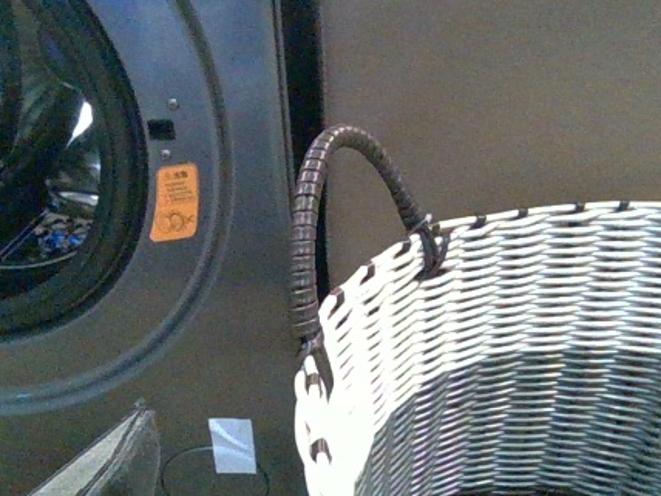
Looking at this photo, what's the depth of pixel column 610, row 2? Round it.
Approximately 41 cm
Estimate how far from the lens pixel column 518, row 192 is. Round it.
Approximately 47 cm
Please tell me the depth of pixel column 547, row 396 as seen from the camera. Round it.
Approximately 49 cm
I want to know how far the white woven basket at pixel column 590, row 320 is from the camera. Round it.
Approximately 46 cm
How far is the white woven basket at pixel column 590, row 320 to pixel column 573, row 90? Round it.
Approximately 17 cm
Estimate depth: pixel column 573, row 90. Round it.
Approximately 44 cm
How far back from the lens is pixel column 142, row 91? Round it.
Approximately 44 cm
